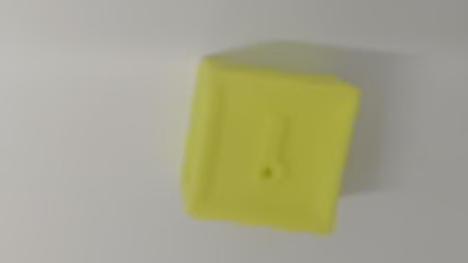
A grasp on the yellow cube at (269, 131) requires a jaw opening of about 5.6 centimeters.
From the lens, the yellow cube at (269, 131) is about 33.7 centimeters away.
